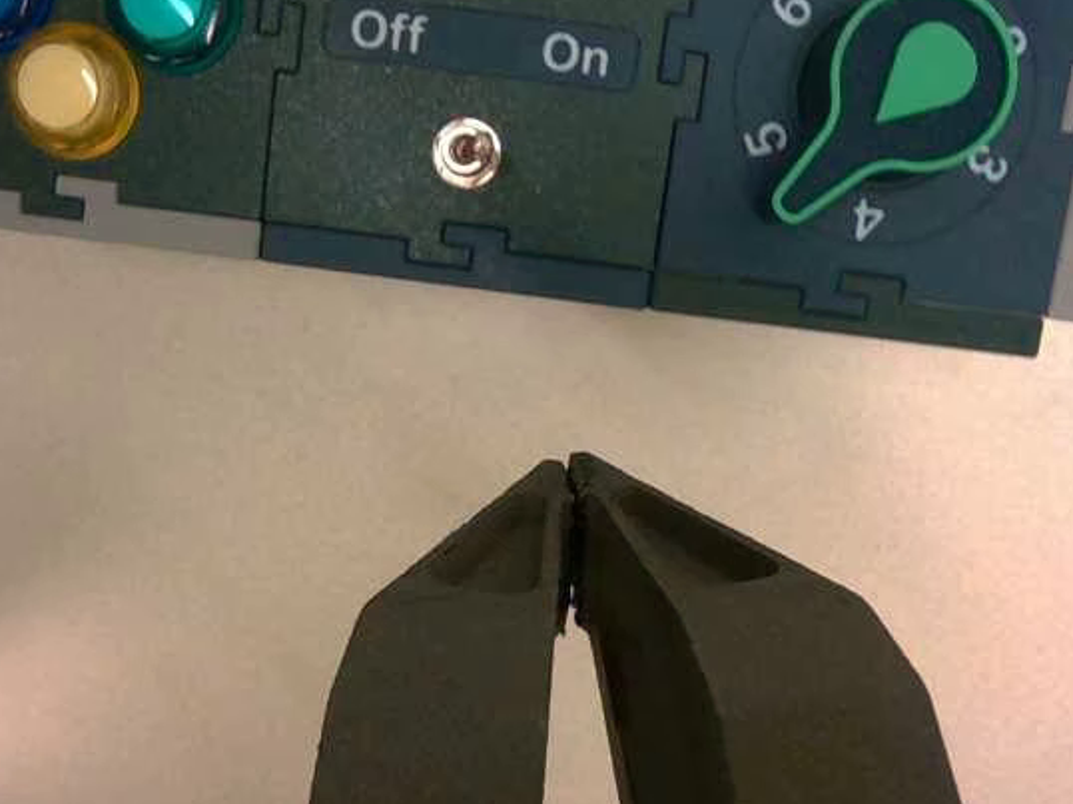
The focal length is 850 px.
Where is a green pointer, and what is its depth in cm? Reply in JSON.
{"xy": [904, 128], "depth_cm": 18.8}
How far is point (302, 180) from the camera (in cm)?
21.2
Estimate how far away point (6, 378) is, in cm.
30.7
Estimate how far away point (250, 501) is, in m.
0.311
